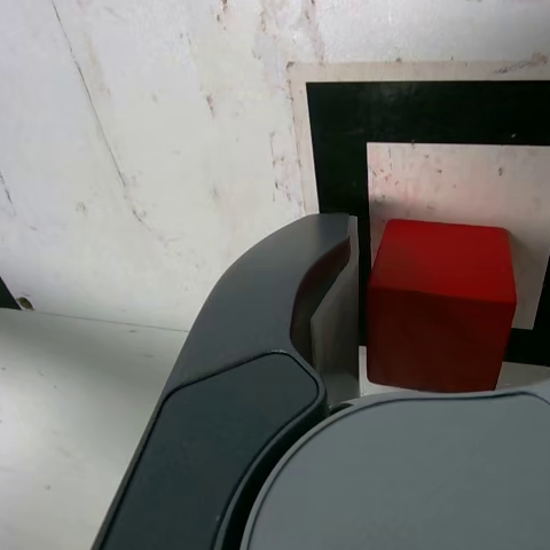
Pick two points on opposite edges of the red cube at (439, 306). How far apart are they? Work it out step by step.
Physical span ≈ 3.9 cm
Edge pixels: (367, 300), (513, 314)
Apparent span = √((513 - 367)² + (314 - 300)²) = 147 px
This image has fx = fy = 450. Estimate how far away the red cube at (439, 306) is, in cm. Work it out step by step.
Depth = focal length · physical span / apparent span = 450 · 3.9 / 147 = 11.9 cm
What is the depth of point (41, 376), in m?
0.272
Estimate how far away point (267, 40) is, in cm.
13.1
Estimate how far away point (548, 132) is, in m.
0.127
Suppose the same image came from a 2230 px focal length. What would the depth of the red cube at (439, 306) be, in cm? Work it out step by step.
Depth = focal length · physical span / apparent span = 2230 · 3.9 / 147 = 59.2 cm
